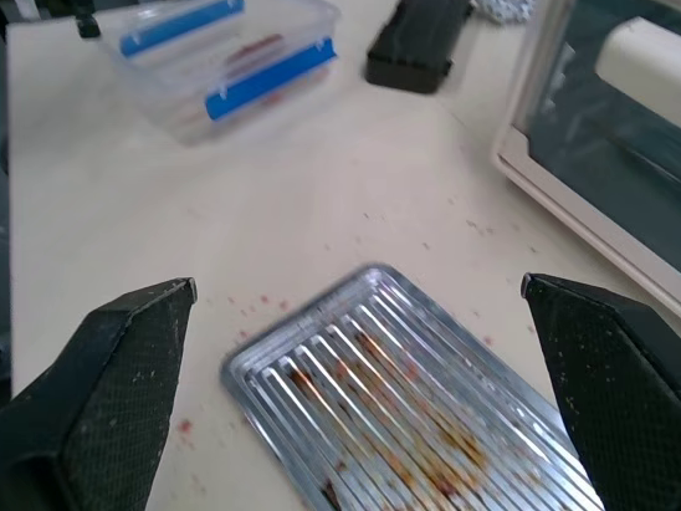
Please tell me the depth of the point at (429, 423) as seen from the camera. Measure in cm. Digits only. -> 28.0
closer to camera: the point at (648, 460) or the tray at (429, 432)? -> point at (648, 460)
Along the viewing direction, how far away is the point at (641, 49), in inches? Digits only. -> 8.6
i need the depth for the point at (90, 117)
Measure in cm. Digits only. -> 46.4
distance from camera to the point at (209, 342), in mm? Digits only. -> 315
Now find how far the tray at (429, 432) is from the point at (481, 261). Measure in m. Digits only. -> 0.136
